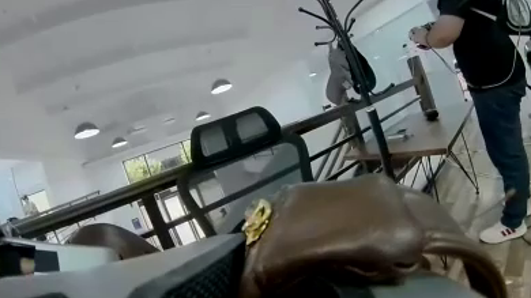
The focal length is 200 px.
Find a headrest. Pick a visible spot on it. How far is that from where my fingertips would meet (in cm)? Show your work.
Where the fingertips would meet: at (239, 230), depth ≈ 10.7 cm
Headrest: at (238, 136), depth ≈ 80.5 cm
Forward = object depth − fingertip depth = 80.5 − 10.7 = 69.8 cm
Right of the fingertips ≈ -4.7 cm
Down from the fingertips ≈ -4.5 cm
Distance = √(forward² + right² + down²) = √(69.8² + (-4.7)² + (-4.5)²) = 70.1 cm
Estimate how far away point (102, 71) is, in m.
3.62
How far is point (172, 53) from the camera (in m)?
4.08
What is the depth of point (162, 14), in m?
3.18
